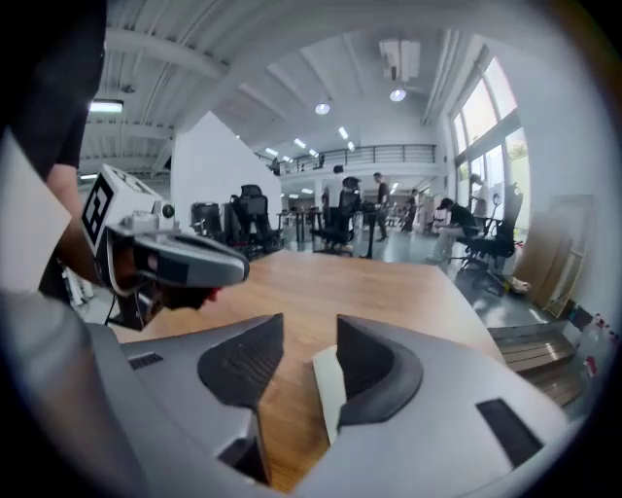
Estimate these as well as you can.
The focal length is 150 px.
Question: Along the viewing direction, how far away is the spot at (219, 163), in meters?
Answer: ~3.022 meters.

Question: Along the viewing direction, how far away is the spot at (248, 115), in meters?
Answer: ~4.956 meters.

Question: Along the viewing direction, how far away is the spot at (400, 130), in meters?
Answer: ~4.295 meters.

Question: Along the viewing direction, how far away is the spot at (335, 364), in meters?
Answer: ~0.213 meters.

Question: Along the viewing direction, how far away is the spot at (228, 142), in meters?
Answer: ~3.186 meters.

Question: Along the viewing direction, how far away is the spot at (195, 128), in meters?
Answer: ~2.179 meters.

